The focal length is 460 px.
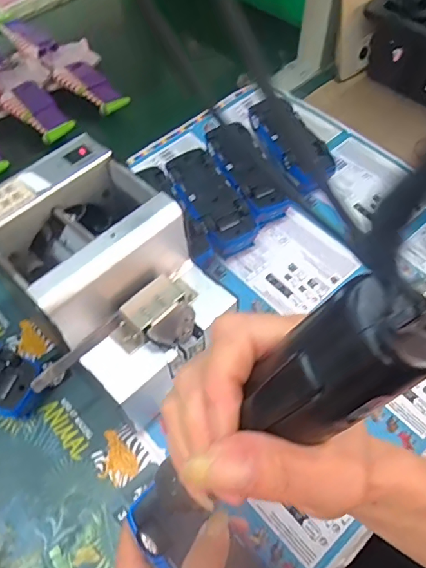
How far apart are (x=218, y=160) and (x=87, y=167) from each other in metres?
0.185

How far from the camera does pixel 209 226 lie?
0.466m

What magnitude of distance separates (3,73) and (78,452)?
1.758ft

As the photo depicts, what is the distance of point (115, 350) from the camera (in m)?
0.347

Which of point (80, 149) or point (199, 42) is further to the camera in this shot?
point (199, 42)

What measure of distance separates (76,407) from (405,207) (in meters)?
0.404

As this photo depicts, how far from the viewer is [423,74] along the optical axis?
0.590m

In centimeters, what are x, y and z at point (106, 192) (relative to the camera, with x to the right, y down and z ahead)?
(-9.1, -7.8, 39.4)

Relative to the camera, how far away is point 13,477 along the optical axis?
0.374 m

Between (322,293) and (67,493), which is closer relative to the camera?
(67,493)

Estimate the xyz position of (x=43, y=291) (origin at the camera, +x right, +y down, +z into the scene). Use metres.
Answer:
(-0.110, 0.005, 0.298)

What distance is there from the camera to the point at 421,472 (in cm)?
25.5

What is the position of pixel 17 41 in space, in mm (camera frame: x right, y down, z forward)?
(-292, -362, 694)

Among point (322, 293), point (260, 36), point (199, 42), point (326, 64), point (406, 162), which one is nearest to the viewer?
point (322, 293)

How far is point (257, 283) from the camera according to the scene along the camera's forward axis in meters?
0.470

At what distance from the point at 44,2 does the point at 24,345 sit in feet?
2.222

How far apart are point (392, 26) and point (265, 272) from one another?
366mm

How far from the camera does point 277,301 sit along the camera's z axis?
1.494 feet

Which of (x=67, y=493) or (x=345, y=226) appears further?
(x=345, y=226)

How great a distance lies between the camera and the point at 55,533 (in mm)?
352

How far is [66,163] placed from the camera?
362 mm

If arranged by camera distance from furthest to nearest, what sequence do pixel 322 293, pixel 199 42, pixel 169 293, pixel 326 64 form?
pixel 199 42 > pixel 326 64 > pixel 322 293 > pixel 169 293

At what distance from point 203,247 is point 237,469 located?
1.049 feet
